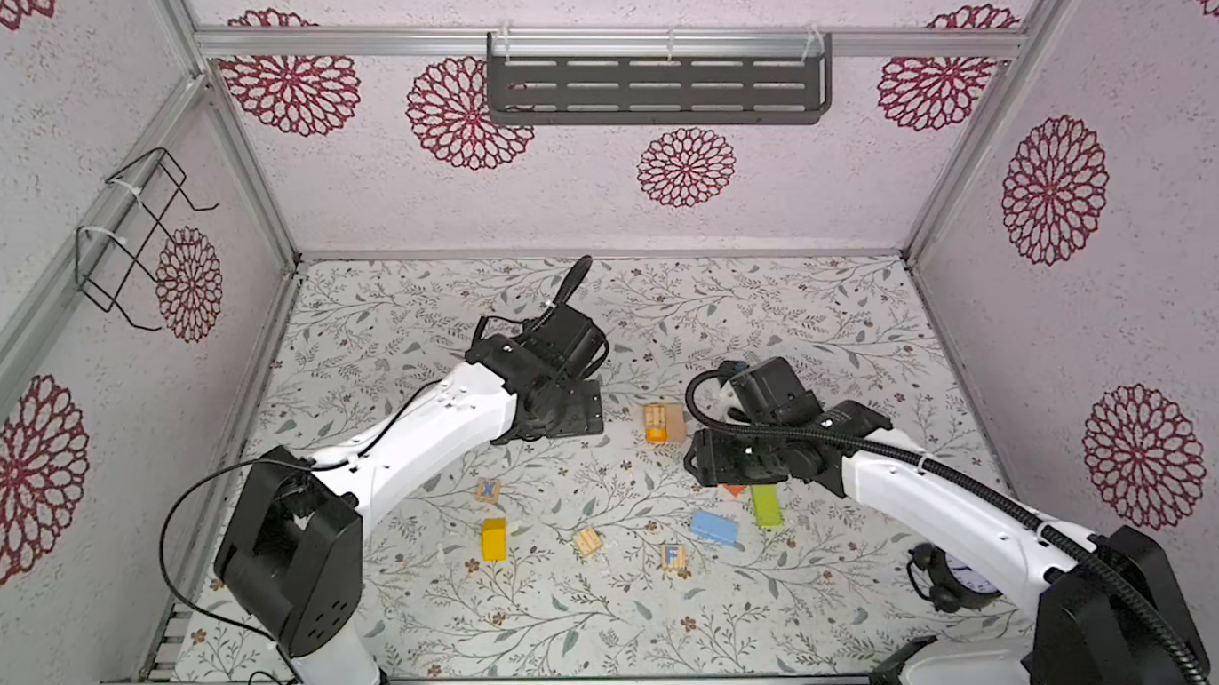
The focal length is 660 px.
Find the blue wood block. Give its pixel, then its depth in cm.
(705, 524), 90.2 cm
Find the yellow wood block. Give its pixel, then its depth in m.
(494, 533), 0.884 m
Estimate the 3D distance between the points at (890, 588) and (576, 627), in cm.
41.0
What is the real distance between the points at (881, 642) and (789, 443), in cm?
37.6
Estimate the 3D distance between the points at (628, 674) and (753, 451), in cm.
31.8
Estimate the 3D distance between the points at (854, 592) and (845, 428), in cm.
36.5
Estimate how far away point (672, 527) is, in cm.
90.9
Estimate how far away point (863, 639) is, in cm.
81.8
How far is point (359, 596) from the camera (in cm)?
50.0
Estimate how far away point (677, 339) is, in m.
1.120
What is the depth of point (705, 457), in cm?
77.8
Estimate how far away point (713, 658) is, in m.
0.804
